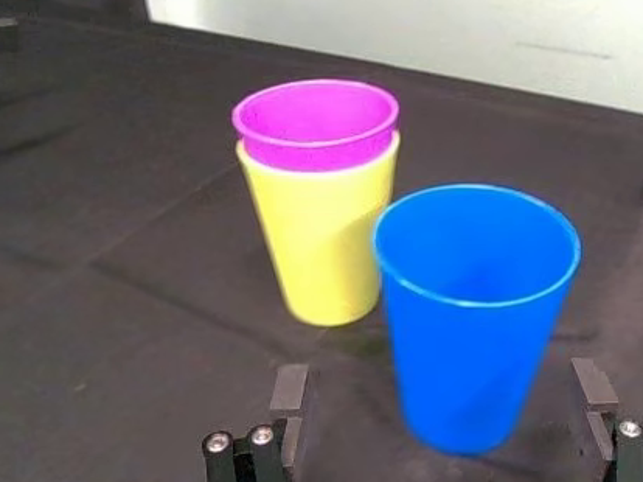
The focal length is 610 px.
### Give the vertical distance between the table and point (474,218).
Its height is 3 in.

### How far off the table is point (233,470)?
Its height is 3 in.

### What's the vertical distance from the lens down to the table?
The camera is at 7 in.

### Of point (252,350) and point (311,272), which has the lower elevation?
It's point (252,350).

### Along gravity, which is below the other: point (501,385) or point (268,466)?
Point (501,385) is lower.

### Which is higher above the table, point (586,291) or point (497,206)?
Point (497,206) is higher.

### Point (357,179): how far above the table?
Its height is 3 in.

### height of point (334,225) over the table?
Its height is 2 in.

